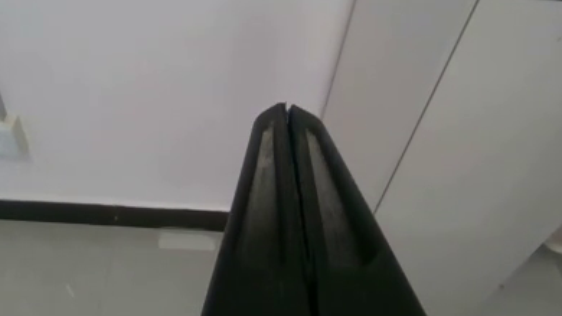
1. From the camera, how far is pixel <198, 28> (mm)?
Roughly 551 millimetres.
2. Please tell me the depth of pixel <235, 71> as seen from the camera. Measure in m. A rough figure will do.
Roughly 0.60 metres from the viewpoint.
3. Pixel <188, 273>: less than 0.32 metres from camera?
Nope
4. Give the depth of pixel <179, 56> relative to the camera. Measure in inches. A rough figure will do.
Estimated at 23 inches.
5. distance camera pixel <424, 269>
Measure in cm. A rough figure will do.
That's 54 centimetres.
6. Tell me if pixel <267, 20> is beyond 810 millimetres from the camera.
Nope
